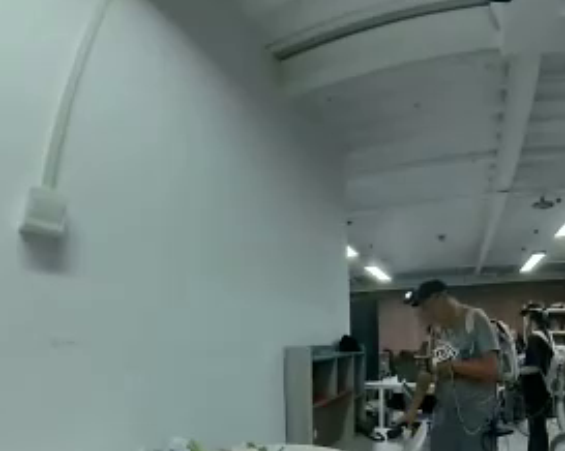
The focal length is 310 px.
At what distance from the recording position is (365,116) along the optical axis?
2426mm

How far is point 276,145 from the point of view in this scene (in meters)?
1.603

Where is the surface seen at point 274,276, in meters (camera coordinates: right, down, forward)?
(-0.038, 0.218, 1.377)

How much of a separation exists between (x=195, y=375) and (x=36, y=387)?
0.465m

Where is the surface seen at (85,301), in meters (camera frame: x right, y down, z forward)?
(-0.448, 0.142, 0.650)

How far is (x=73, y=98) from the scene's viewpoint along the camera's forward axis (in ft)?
2.389

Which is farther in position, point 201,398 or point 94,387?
point 201,398

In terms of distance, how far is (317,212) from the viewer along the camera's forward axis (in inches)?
76.43

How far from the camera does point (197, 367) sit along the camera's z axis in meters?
0.877

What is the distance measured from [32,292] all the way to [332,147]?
7.062 feet

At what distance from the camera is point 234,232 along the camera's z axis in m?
1.194

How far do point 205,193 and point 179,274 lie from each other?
30.8cm

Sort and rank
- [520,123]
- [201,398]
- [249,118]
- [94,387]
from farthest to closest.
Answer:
[520,123]
[249,118]
[201,398]
[94,387]

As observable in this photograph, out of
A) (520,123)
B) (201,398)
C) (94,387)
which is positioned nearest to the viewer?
(94,387)

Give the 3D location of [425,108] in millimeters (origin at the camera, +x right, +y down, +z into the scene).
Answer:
(1004, -912, 2254)

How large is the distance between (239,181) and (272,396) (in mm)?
891

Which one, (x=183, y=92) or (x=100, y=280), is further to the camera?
(x=183, y=92)

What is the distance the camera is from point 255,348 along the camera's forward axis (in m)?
1.152

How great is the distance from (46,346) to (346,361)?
4.984 ft

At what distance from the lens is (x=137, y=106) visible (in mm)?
902

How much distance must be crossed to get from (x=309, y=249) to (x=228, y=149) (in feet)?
2.434

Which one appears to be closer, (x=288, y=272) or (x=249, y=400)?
(x=249, y=400)

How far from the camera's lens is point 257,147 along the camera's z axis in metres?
1.450
